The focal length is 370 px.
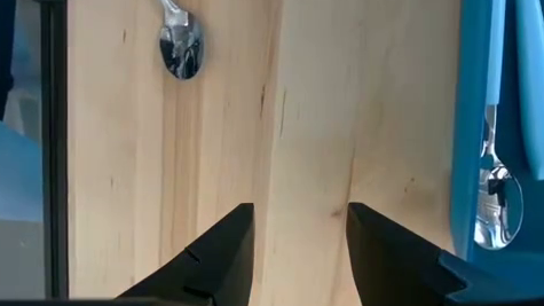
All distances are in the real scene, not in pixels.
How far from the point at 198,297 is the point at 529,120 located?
0.175 meters

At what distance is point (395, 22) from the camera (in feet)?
0.614

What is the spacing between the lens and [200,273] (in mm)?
65

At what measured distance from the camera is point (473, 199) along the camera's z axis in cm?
17.4

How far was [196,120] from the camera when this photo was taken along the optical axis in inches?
8.68

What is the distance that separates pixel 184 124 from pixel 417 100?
0.427 ft

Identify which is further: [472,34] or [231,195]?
[231,195]

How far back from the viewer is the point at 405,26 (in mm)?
186

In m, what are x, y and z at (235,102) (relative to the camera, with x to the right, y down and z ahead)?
(-0.021, -0.028, 0.213)

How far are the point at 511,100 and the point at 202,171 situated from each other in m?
0.165

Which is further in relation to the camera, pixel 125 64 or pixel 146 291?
pixel 125 64

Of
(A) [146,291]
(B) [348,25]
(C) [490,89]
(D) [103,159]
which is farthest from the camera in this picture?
(D) [103,159]

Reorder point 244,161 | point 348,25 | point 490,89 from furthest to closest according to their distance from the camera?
point 244,161, point 348,25, point 490,89

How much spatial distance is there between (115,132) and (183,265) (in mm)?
190

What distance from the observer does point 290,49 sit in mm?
202

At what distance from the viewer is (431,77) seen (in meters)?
0.185

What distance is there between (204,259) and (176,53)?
0.168m

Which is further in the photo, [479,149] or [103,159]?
[103,159]

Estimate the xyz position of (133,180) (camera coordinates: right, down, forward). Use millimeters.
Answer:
(-87, 17, 236)

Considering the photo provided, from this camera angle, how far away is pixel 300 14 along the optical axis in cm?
19.9

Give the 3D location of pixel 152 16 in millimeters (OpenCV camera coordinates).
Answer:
(-70, -80, 221)

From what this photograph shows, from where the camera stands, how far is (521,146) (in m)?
0.174

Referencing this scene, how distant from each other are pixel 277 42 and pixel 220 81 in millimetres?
39
